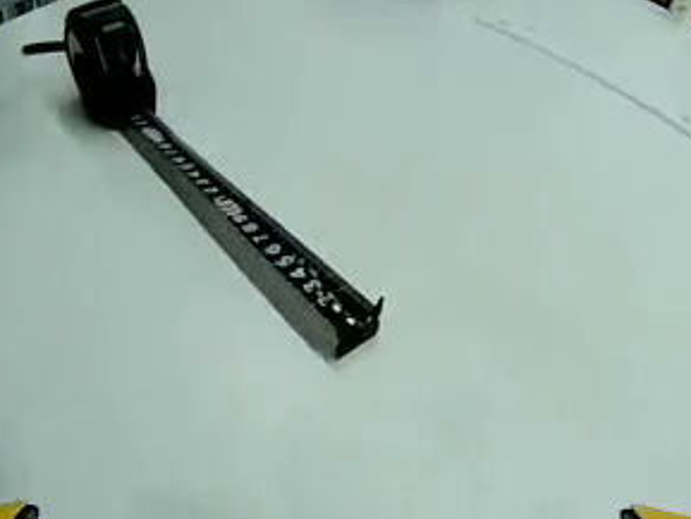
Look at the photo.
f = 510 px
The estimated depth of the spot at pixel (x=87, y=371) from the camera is 19.9 centimetres.
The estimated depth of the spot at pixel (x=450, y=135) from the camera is 32.7 centimetres.
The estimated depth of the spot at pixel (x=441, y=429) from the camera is 19.2 centimetres.
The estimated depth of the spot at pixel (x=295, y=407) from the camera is 19.5 centimetres.
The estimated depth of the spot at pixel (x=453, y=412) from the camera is 19.7 centimetres.
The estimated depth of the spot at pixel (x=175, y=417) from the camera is 18.9 centimetres.
